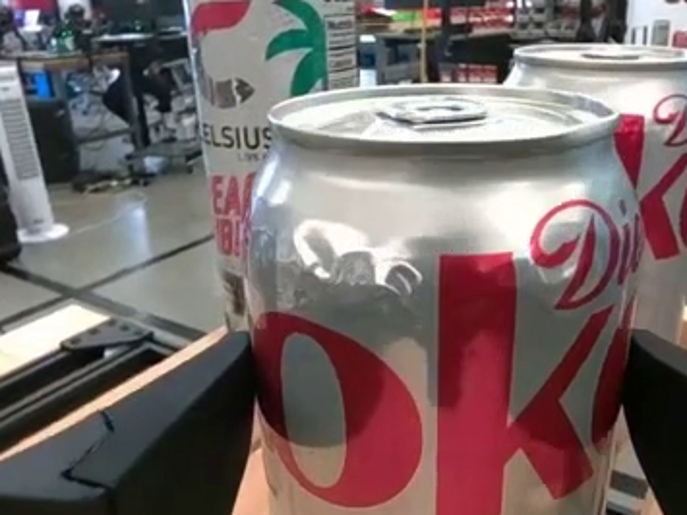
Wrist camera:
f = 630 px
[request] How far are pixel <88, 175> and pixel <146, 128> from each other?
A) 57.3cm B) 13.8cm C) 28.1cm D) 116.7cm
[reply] A
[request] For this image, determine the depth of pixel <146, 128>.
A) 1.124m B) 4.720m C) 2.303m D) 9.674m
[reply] B
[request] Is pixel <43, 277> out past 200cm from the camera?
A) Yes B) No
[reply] A
